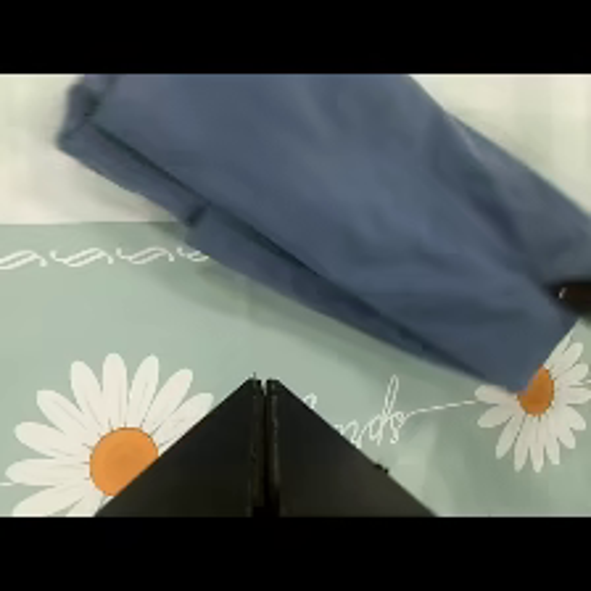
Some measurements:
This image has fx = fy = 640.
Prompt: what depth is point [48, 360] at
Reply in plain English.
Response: The z-distance from the camera to point [48, 360] is 33.2cm.

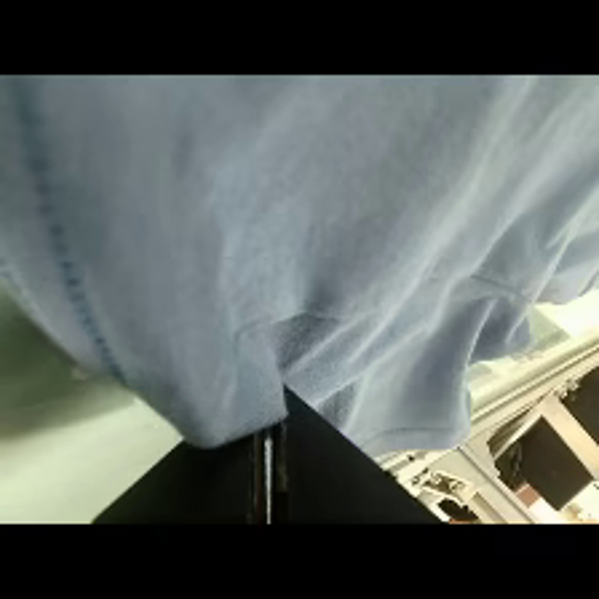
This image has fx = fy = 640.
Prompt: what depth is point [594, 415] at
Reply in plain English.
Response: The z-distance from the camera to point [594, 415] is 55.0cm.

